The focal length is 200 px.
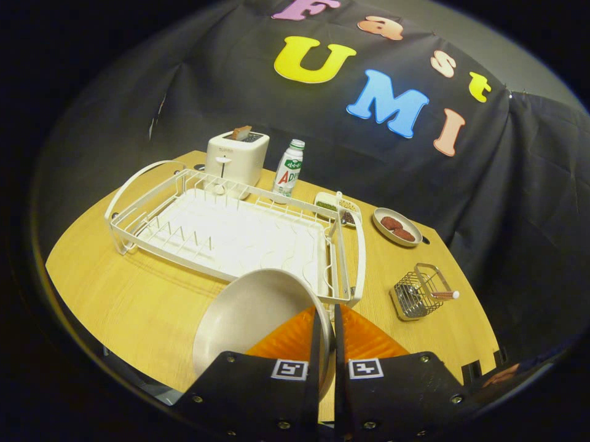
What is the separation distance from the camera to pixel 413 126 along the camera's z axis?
69.4 cm

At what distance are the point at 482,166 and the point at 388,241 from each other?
2.958 feet

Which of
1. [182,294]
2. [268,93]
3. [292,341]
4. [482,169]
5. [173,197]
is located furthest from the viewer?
[482,169]

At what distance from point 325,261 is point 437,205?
91.3 cm

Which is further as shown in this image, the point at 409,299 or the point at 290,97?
the point at 290,97

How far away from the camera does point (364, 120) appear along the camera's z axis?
27.91 inches

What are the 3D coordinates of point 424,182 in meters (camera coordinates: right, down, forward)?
(0.645, -0.234, 0.848)

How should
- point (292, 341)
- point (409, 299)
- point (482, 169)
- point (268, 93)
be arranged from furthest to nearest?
point (482, 169) → point (268, 93) → point (409, 299) → point (292, 341)

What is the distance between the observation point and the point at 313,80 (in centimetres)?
61.8

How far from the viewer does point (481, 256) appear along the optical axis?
742 millimetres

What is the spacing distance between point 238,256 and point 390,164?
79.9 cm

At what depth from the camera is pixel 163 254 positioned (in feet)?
0.816

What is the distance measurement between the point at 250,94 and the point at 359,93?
1.456 feet

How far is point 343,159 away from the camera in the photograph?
82.0 cm

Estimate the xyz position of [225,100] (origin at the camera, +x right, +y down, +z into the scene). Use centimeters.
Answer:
(-31.5, -57.1, 65.7)

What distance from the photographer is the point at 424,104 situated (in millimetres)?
616

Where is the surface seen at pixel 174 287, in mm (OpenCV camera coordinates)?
(-191, 112, 254)

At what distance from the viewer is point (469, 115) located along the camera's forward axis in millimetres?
587

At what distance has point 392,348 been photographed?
2.79 inches

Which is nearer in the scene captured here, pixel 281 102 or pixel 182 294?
pixel 182 294

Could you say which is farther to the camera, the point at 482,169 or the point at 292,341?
the point at 482,169

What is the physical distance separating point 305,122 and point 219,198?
0.526 meters

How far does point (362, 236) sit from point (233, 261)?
0.735ft
